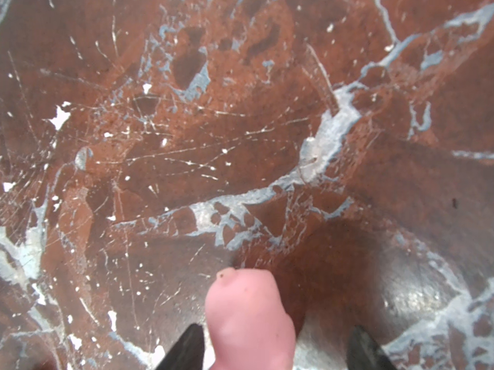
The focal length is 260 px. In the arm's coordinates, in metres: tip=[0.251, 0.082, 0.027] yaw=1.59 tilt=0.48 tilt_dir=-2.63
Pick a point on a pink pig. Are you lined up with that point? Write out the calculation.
Pink pig: at (248, 335)
Going straight down, the gripper lands at: (270, 333)
Gap right in the picture ≈ -0.007 m
Gap up in the picture ≈ 0.000 m
Picture right, in the arm's axes = (cos(yaw), sin(yaw)) = (cos(1.59), sin(1.59)) = (-0.019, 1.000)
Picture up, in the arm's axes = (-sin(yaw), cos(yaw)) = (-1.000, -0.019)
Move = gap right × picture right + gap up × picture up = -0.007 × (-0.019, 1.000) + 0.000 × (-1.000, -0.019) = (0.000, -0.007) m
New position = tip + move = (0.251, 0.082) + (0.000, -0.007) = (0.251, 0.075) m
Distance to move = √(0.000² + (-0.007)²) = 0.007 m
Lined up (within 0.02 m)? 0.007 < 0.02, so yes
